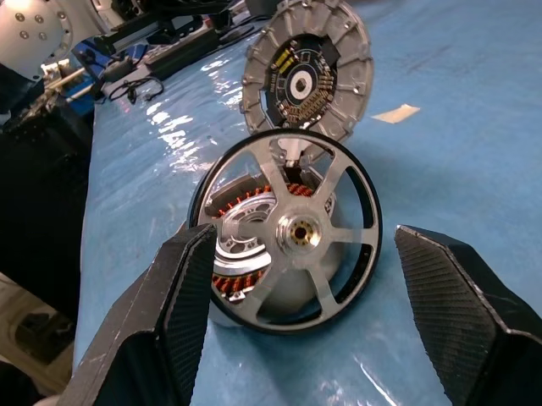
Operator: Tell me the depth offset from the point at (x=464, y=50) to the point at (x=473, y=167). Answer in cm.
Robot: -12.1 cm
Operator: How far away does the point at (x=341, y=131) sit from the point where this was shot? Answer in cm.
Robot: 17.9 cm
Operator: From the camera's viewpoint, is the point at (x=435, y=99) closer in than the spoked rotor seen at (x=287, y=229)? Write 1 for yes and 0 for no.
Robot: 0
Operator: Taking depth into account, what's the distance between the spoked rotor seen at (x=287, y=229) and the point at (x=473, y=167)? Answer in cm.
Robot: 12.6 cm
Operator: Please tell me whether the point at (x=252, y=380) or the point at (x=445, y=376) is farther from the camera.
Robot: the point at (x=252, y=380)
